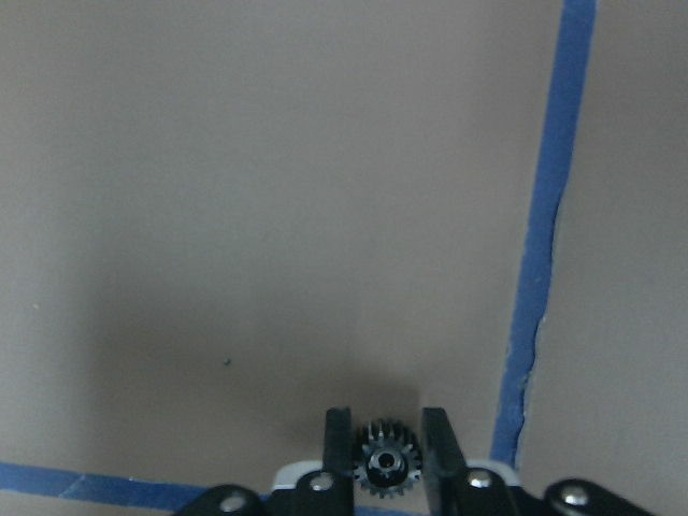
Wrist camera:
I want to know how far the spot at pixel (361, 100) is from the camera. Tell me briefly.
About 0.150 m.

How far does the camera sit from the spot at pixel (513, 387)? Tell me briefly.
Depth: 0.159 m.

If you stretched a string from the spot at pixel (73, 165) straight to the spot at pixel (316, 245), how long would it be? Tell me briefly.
~0.079 m

